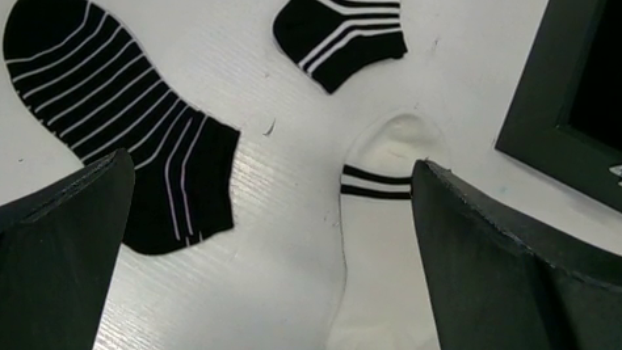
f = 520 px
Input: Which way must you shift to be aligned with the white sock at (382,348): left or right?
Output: right
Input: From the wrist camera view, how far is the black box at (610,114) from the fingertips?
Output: 318 millimetres
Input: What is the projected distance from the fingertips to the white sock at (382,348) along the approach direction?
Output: 11 millimetres
